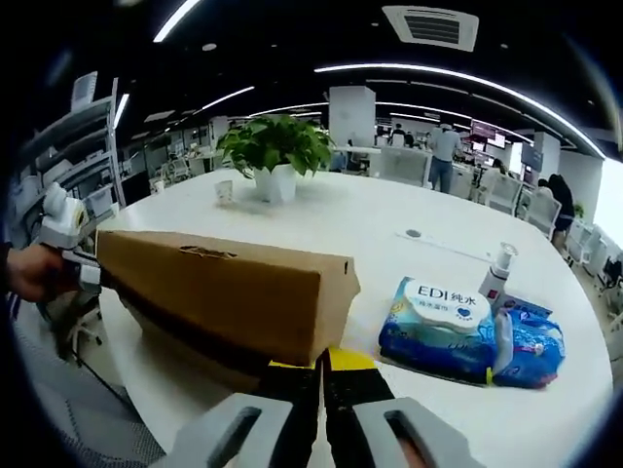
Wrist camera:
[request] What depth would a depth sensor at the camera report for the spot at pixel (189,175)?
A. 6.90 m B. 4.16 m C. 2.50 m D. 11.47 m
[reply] B
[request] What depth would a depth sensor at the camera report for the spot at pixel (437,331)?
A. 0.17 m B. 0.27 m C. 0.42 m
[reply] A
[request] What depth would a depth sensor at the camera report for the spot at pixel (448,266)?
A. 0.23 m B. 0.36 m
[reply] B
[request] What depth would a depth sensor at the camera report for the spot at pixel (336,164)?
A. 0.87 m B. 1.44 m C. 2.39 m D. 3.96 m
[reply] D
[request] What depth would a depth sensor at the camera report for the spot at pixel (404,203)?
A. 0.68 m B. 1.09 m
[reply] A
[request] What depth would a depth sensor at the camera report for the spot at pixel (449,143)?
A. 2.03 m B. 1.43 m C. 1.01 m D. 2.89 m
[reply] A
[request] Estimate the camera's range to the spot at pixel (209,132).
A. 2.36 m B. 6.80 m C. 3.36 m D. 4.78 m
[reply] D
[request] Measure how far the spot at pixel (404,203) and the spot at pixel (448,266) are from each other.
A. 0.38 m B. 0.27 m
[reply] A
